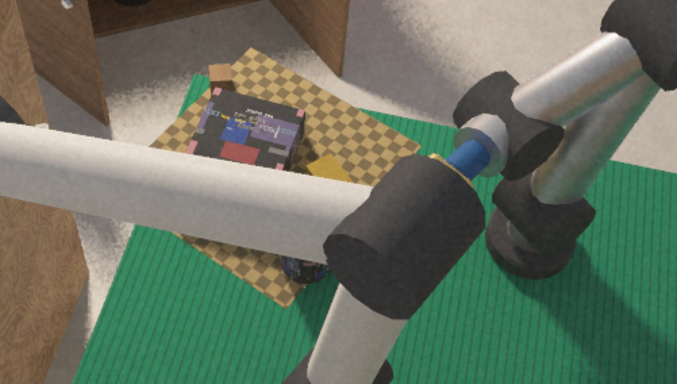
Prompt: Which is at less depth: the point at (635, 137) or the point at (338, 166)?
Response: The point at (338, 166)

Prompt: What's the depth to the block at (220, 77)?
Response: 1.70 meters

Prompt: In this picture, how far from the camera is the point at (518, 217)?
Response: 1.49 meters

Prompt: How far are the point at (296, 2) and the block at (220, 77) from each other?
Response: 1.21 meters

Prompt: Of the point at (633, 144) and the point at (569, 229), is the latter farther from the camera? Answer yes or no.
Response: No

